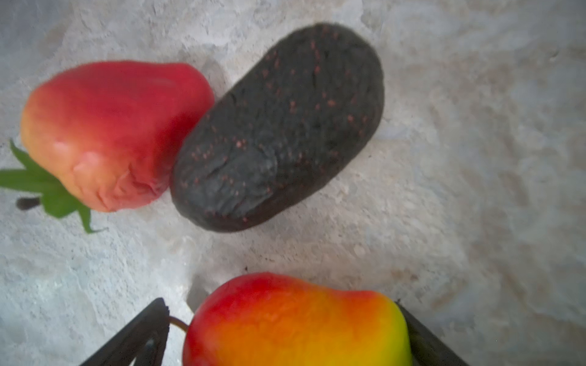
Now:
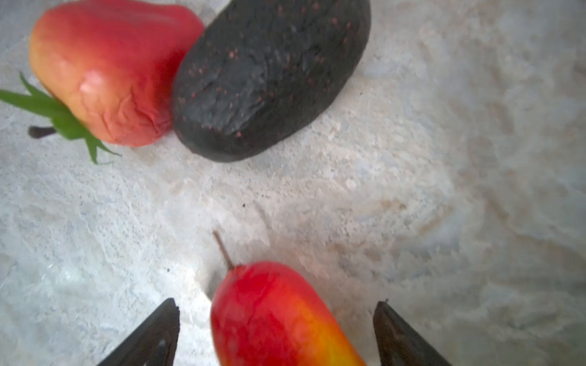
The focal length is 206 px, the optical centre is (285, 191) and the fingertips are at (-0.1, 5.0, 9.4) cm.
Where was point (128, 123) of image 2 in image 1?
[125, 195]
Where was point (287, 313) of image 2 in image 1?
out of view
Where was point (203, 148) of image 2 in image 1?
[205, 225]
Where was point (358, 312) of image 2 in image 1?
out of view
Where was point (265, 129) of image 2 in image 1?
[272, 210]
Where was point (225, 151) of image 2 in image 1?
[229, 229]
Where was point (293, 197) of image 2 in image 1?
[298, 262]
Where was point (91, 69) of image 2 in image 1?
[86, 151]
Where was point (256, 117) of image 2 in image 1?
[263, 205]
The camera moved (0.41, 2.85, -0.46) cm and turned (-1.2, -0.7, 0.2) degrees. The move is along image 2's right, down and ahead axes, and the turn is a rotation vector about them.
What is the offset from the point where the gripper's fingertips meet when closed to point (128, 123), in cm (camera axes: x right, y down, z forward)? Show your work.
Same point in image 1: (125, 195)
Lens distortion: small
Without the rotation = (125, 195) rotated by (1.2, 0.7, -0.2) degrees = (129, 191)
Parallax in y = 191 - 123 = 68 px
Pixels from centre = 191 - 191 = 0 px
Depth = (focal length * move down - pixels from centre * move ahead) / parallax = (206 * 2.85 - 0 * (-0.46)) / 68 = (587.1 - 0) / 68 = 587.1 / 68 = 8.6 cm
Right of the camera = (x - centre x) * depth / focal length = (128 - 285) * 8.6 / 206 = -6.6 cm
Down from the camera = (y - centre y) * depth / focal length = (123 - 191) * 8.6 / 206 = -2.8 cm
Offset = (right, down, depth) - fingertips = (-6.6, -2.8, 8.6) - (-0.1, 5.0, 9.4) = (-6.5, -7.8, -0.8) cm
Between the fingers? no
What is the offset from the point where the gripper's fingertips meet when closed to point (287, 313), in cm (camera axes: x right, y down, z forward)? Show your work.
Same point in image 1: out of view, so can't triangulate
Estimated depth ~ 7.7 cm
Right of the camera ~ 0.1 cm
Down from the camera ~ 4.3 cm
Offset = (right, down, depth) - fingertips = (0.1, 4.3, 7.7) - (-0.1, 5.0, 9.4) = (0.2, -0.7, -1.7) cm
Between the fingers? maybe
